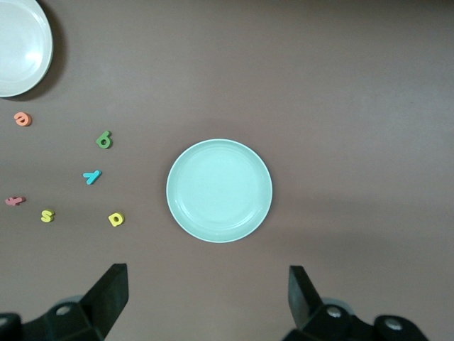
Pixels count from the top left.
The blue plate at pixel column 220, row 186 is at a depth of 53 centimeters.
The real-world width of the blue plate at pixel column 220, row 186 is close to 20 centimeters.
